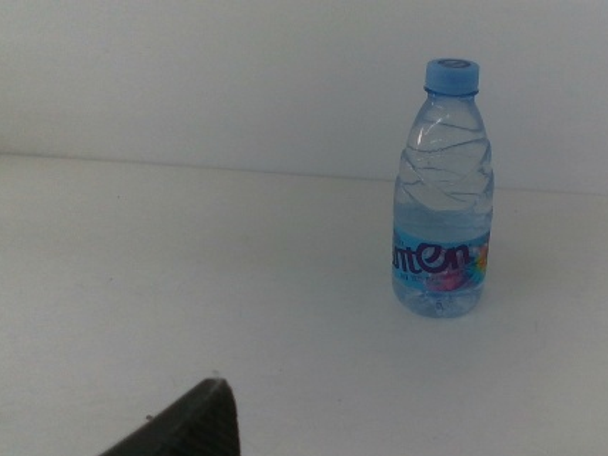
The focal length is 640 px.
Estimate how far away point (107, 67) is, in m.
0.61
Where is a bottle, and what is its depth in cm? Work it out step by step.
Position in the image: (443, 183)
Opposite edges: (438, 315), (450, 59)
Apparent size = √((450 − 438)² + (315 − 59)²) = 256 px
True size ≈ 16.5 cm
Distance from the camera = focal length × true size / apparent size = 640 × 16.5 / 256 = 41.2 cm
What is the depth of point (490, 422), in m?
0.36
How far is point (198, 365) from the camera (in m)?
0.39
